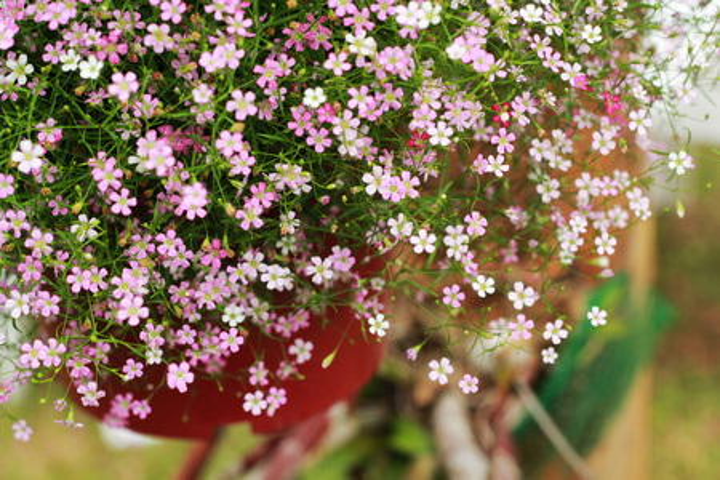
Q1. At what distance from the camera does the hanging basket appear? Tell me briefly.
A1. The distance between the lens and the hanging basket is 0.58 m.

